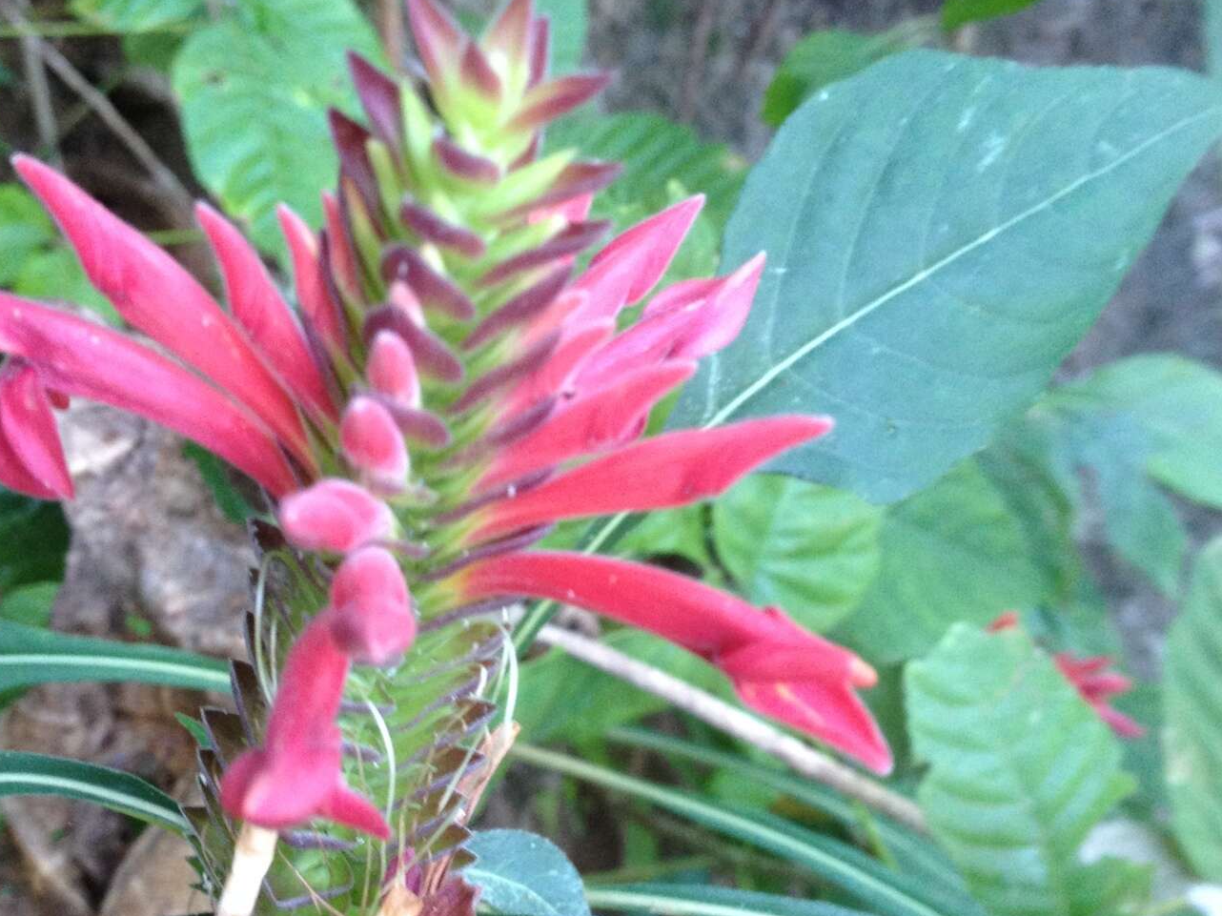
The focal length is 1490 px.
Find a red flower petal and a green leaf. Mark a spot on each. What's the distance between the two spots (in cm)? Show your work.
Red flower petal: pixel (99, 365), depth ≈ 15.8 cm
Green leaf: pixel (943, 253), depth ≈ 22.9 cm
Gap in the image plane ≈ 11.1 cm
Depth gap = 22.9 − 15.8 = 7.1 cm
Total distance = √(gap in the image plane² + depth gap²) = √(11.1² + 7.1²) = 13.2 cm
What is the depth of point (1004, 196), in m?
0.226
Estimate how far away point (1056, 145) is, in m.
0.223
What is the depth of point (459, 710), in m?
0.183
